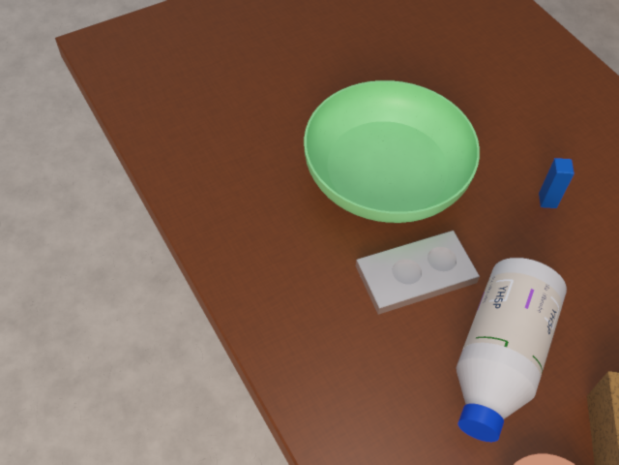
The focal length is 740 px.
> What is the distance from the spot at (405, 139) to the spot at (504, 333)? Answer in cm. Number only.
24.2
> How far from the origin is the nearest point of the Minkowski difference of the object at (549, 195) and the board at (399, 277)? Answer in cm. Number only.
9.2
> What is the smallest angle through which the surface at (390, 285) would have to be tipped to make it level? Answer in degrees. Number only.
0
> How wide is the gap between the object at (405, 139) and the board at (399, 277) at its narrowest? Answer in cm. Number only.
1.8
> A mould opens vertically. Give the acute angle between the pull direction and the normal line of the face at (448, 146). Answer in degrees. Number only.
35
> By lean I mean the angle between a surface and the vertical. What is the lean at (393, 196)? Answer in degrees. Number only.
90
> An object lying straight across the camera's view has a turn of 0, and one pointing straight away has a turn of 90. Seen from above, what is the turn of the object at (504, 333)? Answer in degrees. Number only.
65
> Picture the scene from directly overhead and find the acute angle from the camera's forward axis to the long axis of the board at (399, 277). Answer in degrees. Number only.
68
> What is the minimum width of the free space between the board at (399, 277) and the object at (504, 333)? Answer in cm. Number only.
1.2
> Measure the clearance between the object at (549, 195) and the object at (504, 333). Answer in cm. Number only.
10.3
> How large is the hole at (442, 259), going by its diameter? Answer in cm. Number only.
2.5
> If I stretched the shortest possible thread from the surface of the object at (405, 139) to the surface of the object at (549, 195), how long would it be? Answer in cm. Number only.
6.4
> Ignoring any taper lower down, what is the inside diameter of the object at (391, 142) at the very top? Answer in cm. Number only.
15.4
